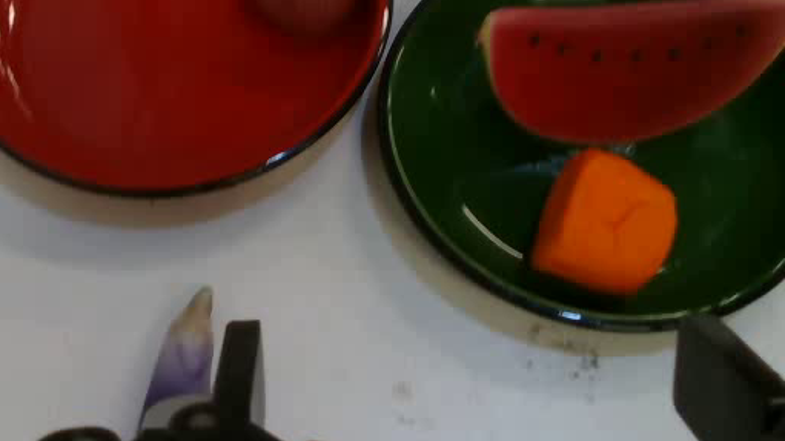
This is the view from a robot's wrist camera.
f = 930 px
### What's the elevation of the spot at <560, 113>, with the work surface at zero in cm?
Roughly 3.3 centimeters

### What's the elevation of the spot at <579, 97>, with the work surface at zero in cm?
Roughly 4.1 centimeters

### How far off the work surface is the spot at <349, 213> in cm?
Roughly 0.0 centimeters

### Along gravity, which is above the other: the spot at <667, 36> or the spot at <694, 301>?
The spot at <667, 36>

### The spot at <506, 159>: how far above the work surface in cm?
Roughly 0.0 centimeters

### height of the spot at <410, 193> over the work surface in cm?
Roughly 3.2 centimeters

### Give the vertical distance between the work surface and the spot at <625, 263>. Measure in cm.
Roughly 4.4 centimeters

